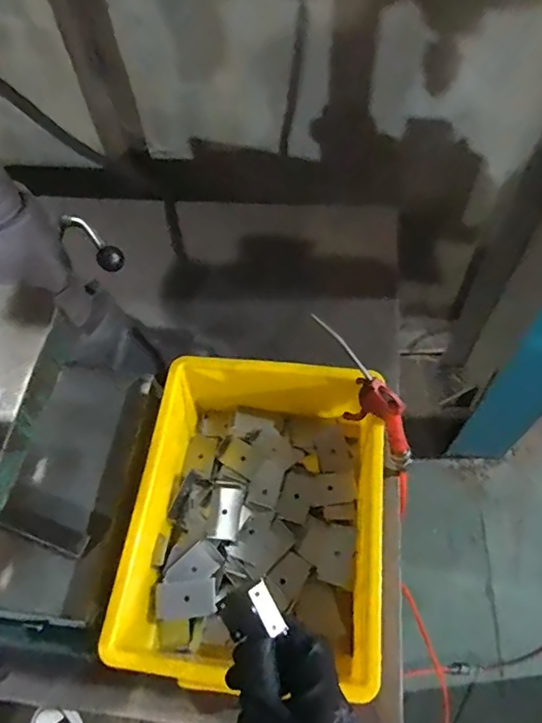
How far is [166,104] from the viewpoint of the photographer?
1.165 metres

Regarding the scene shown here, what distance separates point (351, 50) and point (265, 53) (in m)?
0.174

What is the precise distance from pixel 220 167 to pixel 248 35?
0.969 ft

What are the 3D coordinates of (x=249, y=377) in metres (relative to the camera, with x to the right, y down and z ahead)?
(-0.027, 0.021, 0.649)

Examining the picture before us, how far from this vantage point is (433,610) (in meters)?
1.266

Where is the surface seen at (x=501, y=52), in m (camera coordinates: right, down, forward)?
(0.428, -0.574, 0.965)

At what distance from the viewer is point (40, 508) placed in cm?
59.8

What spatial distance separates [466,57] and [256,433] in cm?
83.1

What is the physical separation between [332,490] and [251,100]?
89.5cm

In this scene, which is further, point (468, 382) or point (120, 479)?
point (468, 382)

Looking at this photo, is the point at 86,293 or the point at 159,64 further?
the point at 159,64

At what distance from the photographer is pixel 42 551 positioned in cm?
58.0

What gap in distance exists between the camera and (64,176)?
120.4 centimetres

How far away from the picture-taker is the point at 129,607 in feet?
1.699

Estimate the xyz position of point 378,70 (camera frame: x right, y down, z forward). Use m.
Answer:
(0.211, -0.570, 1.017)

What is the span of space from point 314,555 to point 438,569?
34.04 inches

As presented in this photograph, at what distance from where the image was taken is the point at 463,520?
1349 millimetres

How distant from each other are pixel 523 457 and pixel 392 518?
1.078 m

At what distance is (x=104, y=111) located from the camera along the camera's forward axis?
1.144 meters

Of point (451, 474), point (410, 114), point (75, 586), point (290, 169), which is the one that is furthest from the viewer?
point (451, 474)

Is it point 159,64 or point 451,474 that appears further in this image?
point 451,474

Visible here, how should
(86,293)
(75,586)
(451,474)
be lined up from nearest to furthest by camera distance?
(75,586) < (86,293) < (451,474)

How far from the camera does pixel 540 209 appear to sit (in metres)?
1.019
